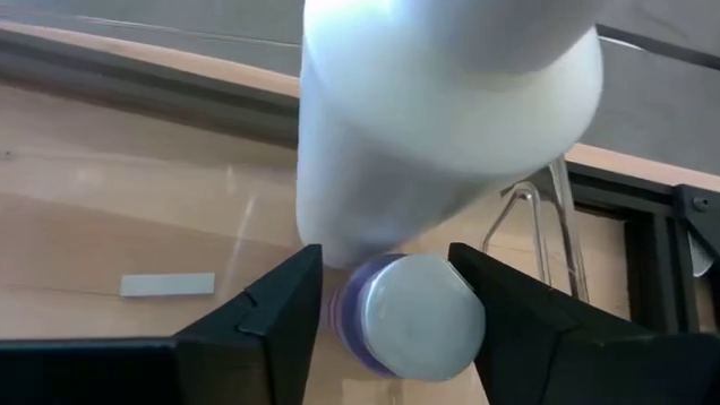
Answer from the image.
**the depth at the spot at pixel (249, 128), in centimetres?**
18.7 cm

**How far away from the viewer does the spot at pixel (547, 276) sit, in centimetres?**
19.7 cm

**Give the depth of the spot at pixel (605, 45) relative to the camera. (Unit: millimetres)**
1448 mm

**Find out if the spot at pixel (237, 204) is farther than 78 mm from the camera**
yep

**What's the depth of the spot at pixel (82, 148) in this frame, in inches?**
6.9 in

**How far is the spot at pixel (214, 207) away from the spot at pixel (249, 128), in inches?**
1.7 in

